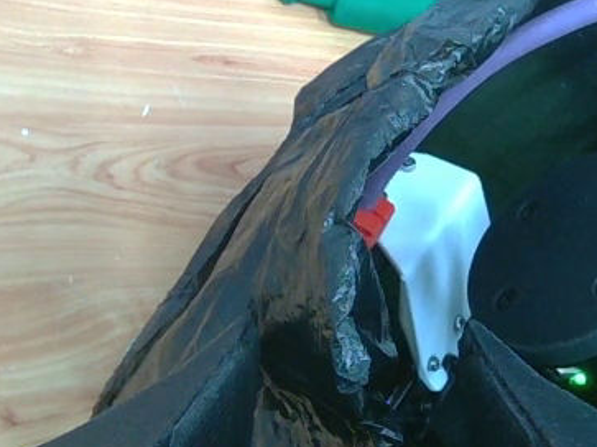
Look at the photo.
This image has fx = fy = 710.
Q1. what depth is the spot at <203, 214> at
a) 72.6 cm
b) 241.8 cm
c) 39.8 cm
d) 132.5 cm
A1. c)

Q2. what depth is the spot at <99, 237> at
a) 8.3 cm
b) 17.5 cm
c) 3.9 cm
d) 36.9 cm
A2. d)

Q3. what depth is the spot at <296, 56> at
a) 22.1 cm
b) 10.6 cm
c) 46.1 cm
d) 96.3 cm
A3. c)

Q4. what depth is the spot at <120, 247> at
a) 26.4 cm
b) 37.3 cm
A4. b)

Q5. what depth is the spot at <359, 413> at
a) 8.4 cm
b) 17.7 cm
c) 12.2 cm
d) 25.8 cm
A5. c)

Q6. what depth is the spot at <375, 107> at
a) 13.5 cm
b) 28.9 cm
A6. a)

